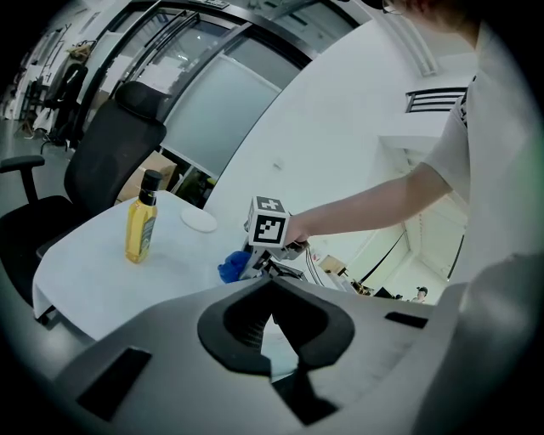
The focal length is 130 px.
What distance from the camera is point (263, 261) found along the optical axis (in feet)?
0.867

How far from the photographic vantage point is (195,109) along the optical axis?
1025mm

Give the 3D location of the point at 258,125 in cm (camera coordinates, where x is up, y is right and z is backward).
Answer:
(76.4, -10.3, -94.9)

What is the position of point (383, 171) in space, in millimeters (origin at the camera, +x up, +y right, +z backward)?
(625, 1582, -1404)

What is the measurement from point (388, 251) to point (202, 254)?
4.014m

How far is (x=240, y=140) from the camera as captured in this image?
1.260 m

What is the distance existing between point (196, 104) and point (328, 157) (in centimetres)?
152.8

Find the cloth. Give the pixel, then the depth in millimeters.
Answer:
(230,268), 282 millimeters

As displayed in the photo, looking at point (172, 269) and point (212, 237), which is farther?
point (212, 237)

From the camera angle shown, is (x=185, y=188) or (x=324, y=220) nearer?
(x=324, y=220)

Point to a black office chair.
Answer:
(106, 157)

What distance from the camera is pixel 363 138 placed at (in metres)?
1.167

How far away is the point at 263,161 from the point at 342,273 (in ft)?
6.585

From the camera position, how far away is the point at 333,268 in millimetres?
1823

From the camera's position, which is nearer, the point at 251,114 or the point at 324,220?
the point at 324,220

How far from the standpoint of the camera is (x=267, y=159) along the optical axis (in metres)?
1.082

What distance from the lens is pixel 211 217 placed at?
563 millimetres

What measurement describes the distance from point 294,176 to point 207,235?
982 millimetres

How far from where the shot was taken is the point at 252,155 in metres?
1.038
